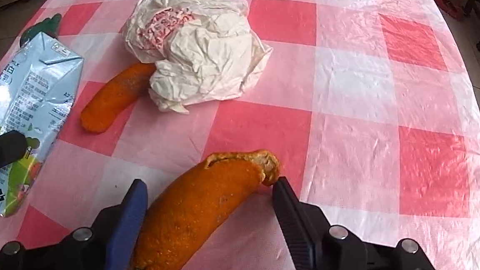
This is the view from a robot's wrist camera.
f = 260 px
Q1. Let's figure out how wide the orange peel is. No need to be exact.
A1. 1 inch.

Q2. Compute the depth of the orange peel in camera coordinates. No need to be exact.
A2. 4 inches.

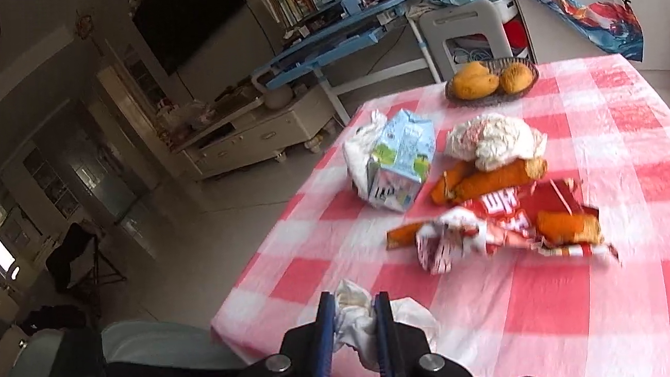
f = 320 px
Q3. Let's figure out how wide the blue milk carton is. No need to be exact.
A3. 2 inches.

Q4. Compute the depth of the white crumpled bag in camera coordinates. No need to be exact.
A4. 10 inches.

